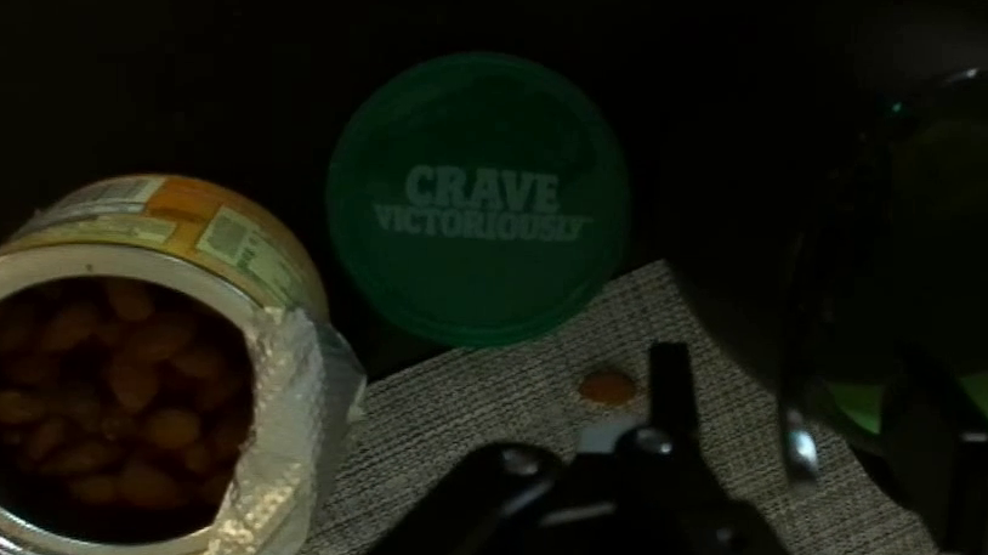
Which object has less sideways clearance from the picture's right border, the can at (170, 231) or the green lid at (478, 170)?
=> the green lid
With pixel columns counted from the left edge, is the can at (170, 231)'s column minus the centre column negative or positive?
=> negative
